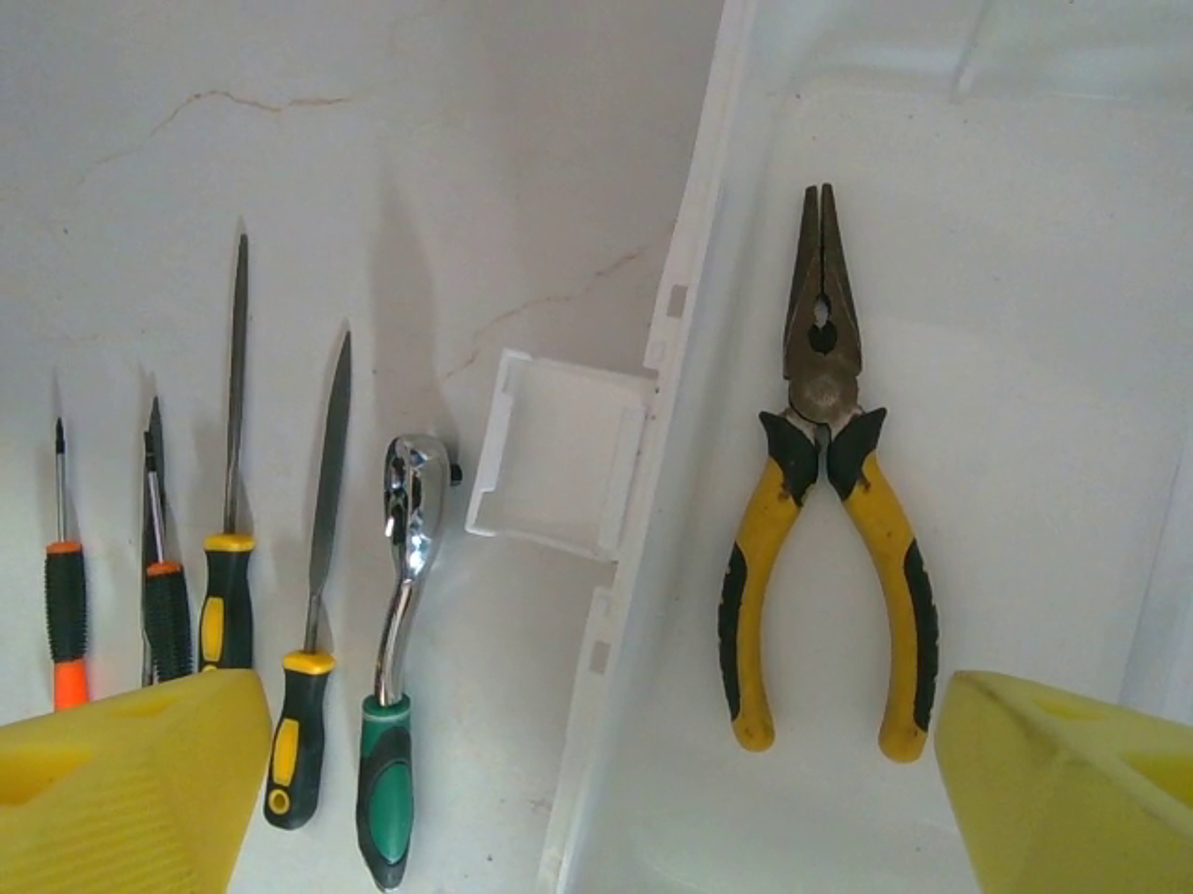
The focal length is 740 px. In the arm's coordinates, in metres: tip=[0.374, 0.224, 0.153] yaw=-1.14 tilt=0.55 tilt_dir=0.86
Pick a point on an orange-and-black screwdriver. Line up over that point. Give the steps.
Orange-and-black screwdriver: at (64, 554)
Spot straight below the gripper: (710, 572)
Error right in the picture ≈ -0.250 m
Error up in the picture ≈ -0.004 m
Picture right, in the arm's axes = (cos(yaw), sin(yaw)) = (cos(-1.14), sin(-1.14)) = (0.418, -0.909)
Picture up, in the arm's axes = (-sin(yaw), cos(yaw)) = (0.909, 0.418)
Move = error right * picture right + error up * picture up = -0.250 * (0.418, -0.909) + (-0.004) * (0.909, 0.418) = (-0.108, 0.226) m
New position = tip + move = (0.374, 0.224) + (-0.108, 0.226) = (0.266, 0.450) m
Distance to move = sqrt((-0.108)^2 + 0.226^2) = 0.250 m
Lined up already (within 0.02 m)? 0.250 >= 0.02, so no
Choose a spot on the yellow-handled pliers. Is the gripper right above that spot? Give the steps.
Yellow-handled pliers: at (822, 343)
Spot straight below the gripper: (710, 572)
Error right in the picture ≈ 0.033 m
Error up in the picture ≈ 0.066 m
Picture right, in the arm's axes = (cos(yaw), sin(yaw)) = (cos(-1.14), sin(-1.14)) = (0.418, -0.909)
Picture up, in the arm's axes = (-sin(yaw), cos(yaw)) = (0.909, 0.418)
Move = error right * picture right + error up * picture up = 0.033 * (0.418, -0.909) + 0.066 * (0.909, 0.418) = (0.074, -0.002) m
New position = tip + move = (0.374, 0.224) + (0.074, -0.002) = (0.448, 0.222) m
Distance to move = sqrt(0.074^2 + (-0.002)^2) = 0.074 m
Lined up (within 0.02 m)? 0.074 >= 0.02, so no
